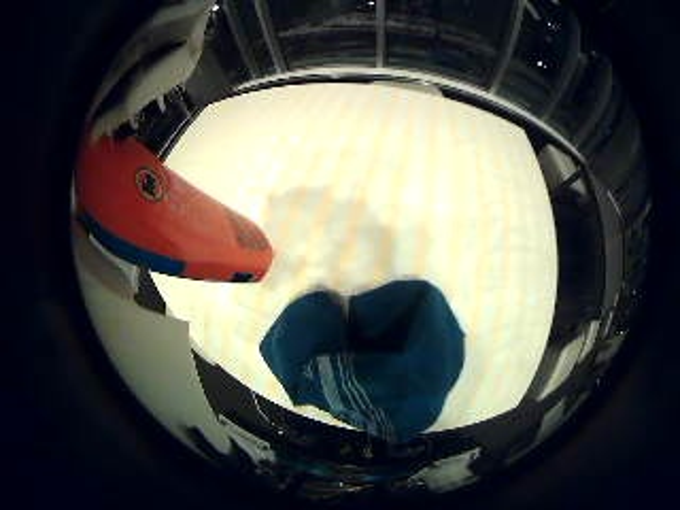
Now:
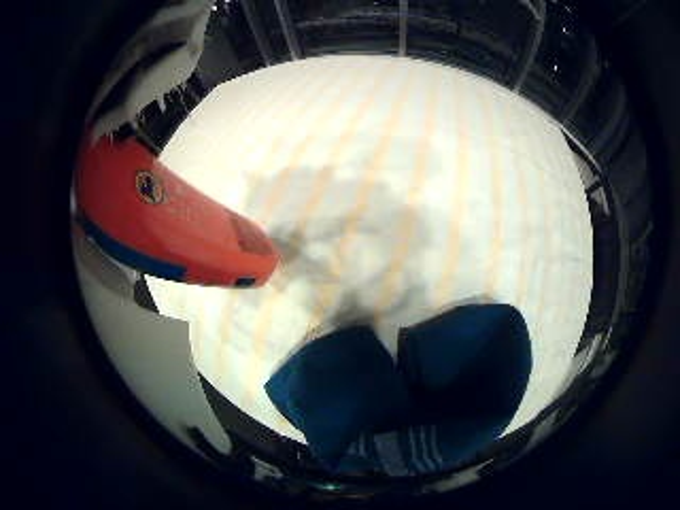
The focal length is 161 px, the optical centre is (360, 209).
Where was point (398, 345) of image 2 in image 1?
[349, 308]
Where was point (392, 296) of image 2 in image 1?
[342, 274]
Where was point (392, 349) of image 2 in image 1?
[343, 310]
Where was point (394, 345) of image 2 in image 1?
[345, 307]
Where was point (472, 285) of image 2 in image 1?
[402, 267]
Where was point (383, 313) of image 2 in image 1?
[337, 285]
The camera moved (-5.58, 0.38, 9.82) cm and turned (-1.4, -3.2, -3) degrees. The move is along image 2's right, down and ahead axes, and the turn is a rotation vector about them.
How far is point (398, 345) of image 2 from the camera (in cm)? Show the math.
In image 1: (349, 308)
Lens distortion: too large to triangulate
Depth by eye ≈ 13.9 cm
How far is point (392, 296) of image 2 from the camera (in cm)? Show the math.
In image 1: (342, 274)
Lens distortion: too large to triangulate
Depth by eye ≈ 16.4 cm
